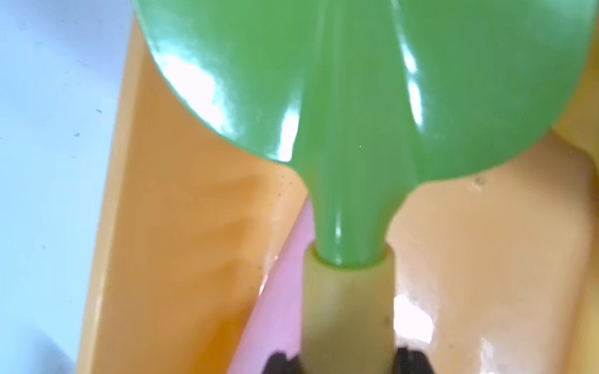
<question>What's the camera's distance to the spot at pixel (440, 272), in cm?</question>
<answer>15.5 cm</answer>
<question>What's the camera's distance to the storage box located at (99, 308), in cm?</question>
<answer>13.4 cm</answer>
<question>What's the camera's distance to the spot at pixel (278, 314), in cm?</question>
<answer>15.3 cm</answer>
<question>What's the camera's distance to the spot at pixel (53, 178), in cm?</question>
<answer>23.6 cm</answer>
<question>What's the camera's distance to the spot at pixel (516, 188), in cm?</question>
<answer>13.9 cm</answer>
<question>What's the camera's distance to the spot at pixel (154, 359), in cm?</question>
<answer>15.3 cm</answer>
